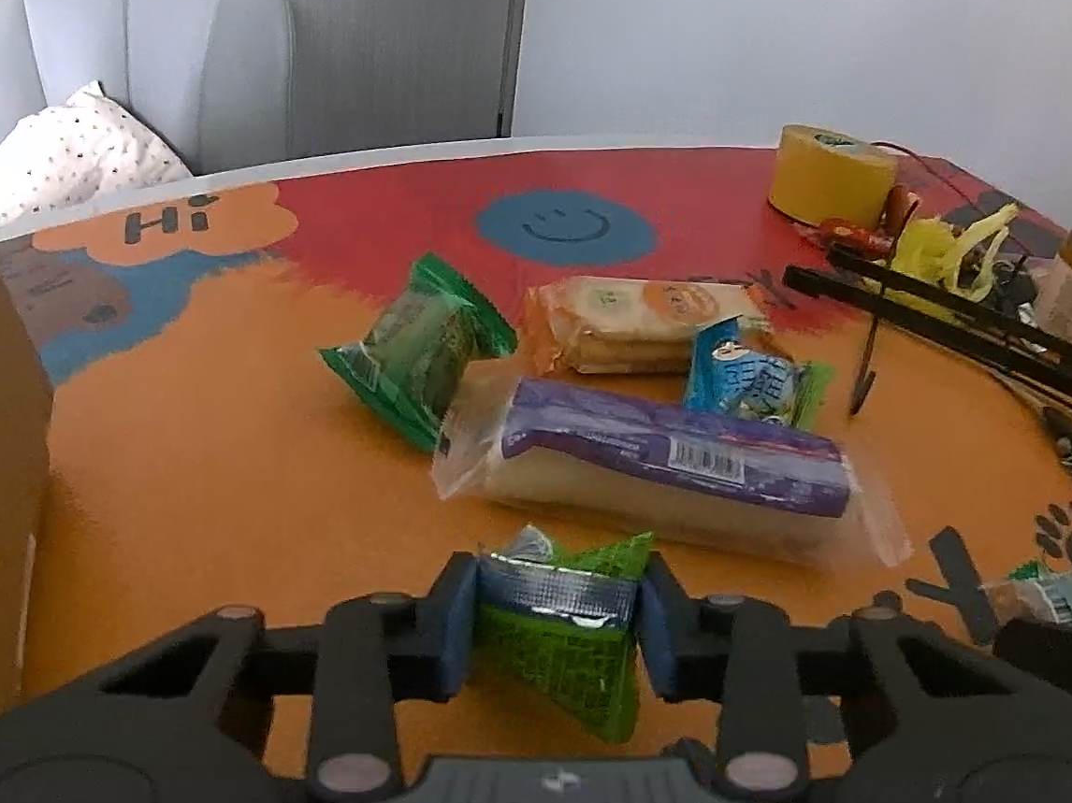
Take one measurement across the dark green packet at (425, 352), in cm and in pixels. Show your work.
Actual size ≈ 5.5 cm
Edges: (369, 408), (483, 295)
Size in the image = √((483 - 369)² + (408 - 295)²) = 161 px
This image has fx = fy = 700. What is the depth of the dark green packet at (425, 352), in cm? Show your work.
Distance = focal length · actual size / size in the image = 700 · 5.5 / 161 = 23.9 cm
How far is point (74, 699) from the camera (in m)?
0.061
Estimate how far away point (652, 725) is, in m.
0.161
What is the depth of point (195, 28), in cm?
71.8
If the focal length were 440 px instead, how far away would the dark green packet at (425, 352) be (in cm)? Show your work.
Distance = focal length · actual size / size in the image = 440 · 5.5 / 161 = 15.0 cm
